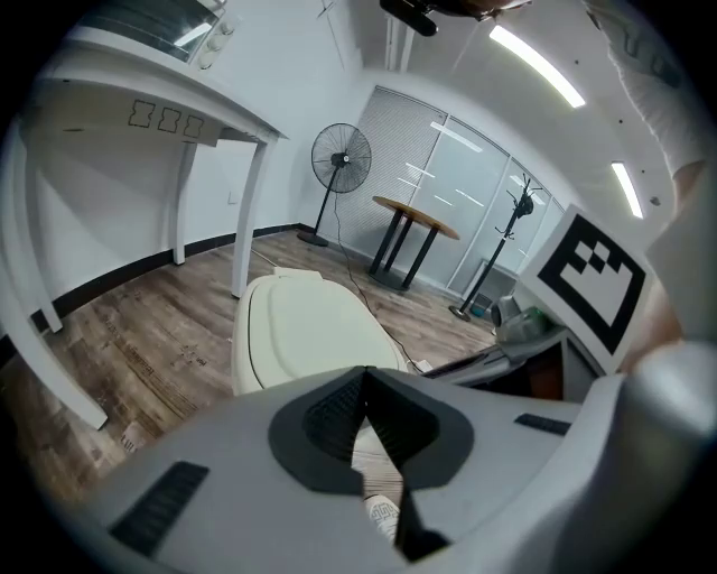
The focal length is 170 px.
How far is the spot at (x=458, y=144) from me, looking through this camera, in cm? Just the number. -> 173.1
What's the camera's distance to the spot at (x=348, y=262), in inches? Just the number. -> 72.8
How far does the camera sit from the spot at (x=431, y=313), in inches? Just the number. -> 60.0
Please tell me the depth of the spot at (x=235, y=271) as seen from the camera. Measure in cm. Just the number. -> 65.7
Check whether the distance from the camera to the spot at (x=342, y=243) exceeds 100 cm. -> Yes.
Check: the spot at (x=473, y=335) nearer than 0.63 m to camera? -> No.
